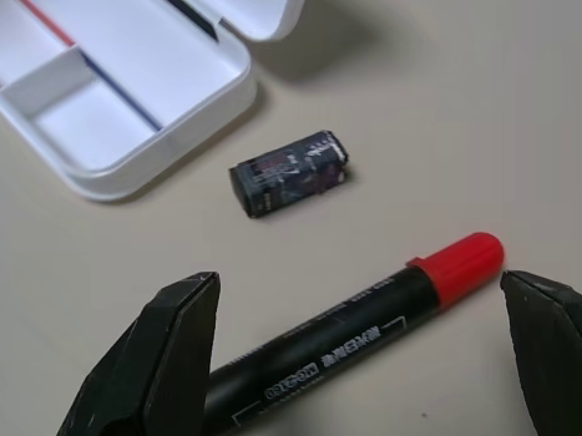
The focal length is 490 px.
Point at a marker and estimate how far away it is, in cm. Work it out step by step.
Pixel: (264, 379)
Edge pixels: (329, 309), (358, 359)
Span in the image = √((358 − 329)² + (359 − 309)²) = 58 px
Actual span ≈ 1.8 cm
Distance = focal length × actual span / span in the image = 490 × 1.8 / 58 = 15.2 cm
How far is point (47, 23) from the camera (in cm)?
21.7
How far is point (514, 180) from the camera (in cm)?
19.5
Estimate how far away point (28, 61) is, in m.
0.21
